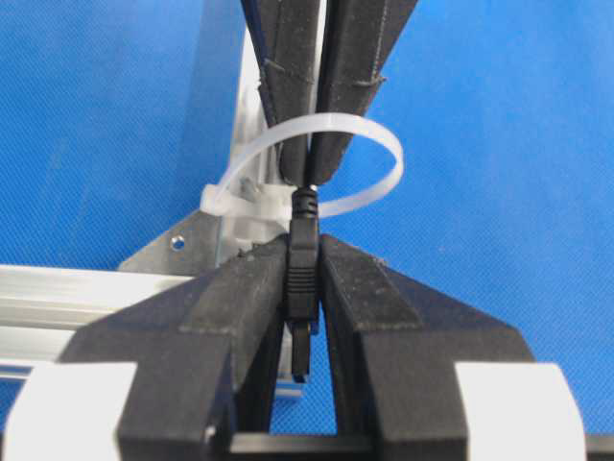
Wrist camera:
13 centimetres — is point (x=116, y=373) closer than that to the camera?

yes

10 centimetres — is point (x=77, y=238) closer than that to the camera?

no

20 centimetres — is point (x=147, y=47) closer than that to the camera?

no

